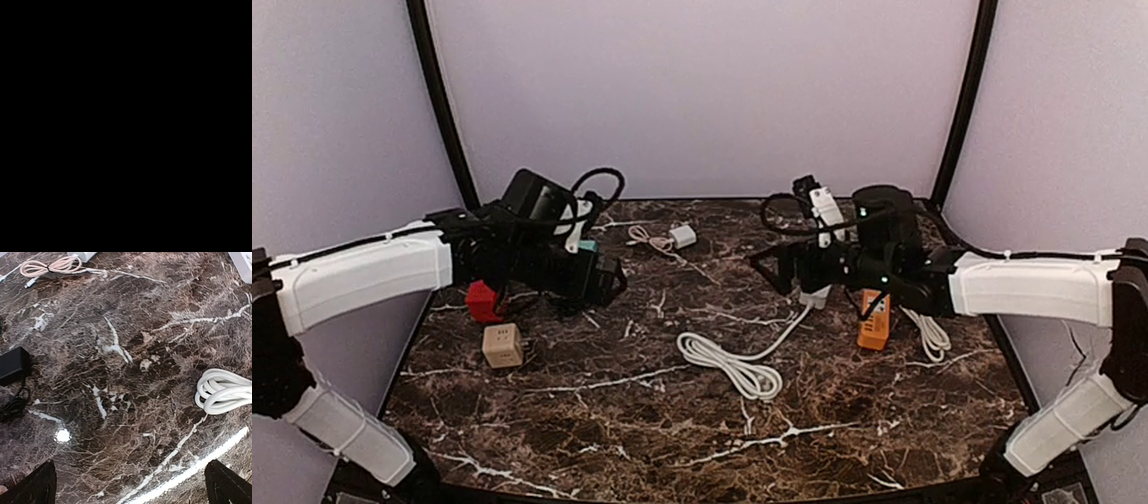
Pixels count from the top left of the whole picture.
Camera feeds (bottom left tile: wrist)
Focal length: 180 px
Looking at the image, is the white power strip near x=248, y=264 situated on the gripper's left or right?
Right

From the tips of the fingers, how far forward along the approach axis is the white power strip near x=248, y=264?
Roughly 21.5 centimetres

